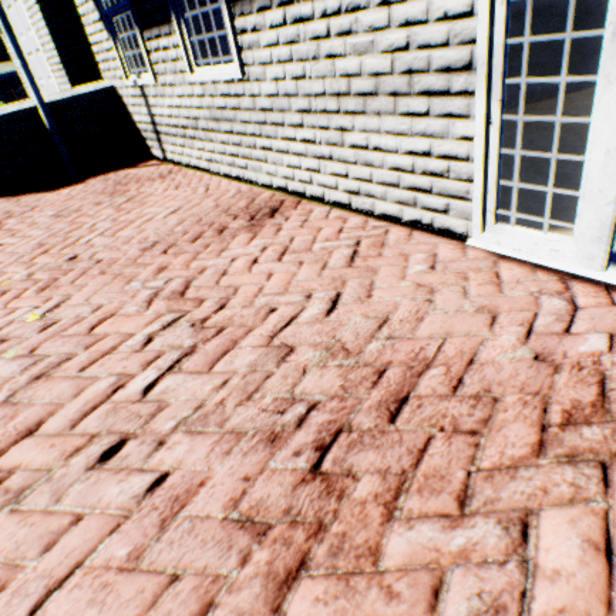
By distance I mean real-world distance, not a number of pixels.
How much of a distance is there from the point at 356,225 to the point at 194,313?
4.82 feet

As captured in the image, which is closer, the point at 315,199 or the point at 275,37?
the point at 275,37

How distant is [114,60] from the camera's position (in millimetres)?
6067

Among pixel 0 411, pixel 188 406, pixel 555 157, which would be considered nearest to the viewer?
pixel 188 406

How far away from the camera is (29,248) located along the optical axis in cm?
414

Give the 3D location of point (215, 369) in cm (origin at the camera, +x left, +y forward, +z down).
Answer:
(47, 226, 31)

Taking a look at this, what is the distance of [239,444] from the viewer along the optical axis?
183 centimetres

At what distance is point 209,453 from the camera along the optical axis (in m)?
1.82

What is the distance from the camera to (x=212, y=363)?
2301mm

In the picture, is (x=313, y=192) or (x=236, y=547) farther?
(x=313, y=192)

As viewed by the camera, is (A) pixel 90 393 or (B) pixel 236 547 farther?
(A) pixel 90 393

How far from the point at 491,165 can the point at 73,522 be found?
2598 millimetres

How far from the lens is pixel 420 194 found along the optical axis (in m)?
2.99

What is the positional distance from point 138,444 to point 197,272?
1.55 metres

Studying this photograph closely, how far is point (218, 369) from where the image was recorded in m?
2.26

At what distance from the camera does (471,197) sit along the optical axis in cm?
270

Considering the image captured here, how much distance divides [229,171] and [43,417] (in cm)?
347

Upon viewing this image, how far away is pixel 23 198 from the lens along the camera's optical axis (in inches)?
225

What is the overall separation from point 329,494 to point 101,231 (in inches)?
143

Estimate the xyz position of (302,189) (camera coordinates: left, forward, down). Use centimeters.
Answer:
(6, 400, -104)

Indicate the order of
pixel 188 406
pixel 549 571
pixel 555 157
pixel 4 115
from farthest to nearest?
1. pixel 4 115
2. pixel 555 157
3. pixel 188 406
4. pixel 549 571

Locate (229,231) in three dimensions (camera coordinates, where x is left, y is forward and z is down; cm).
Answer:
(66, 378, -64)

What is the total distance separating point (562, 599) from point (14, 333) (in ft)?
10.1
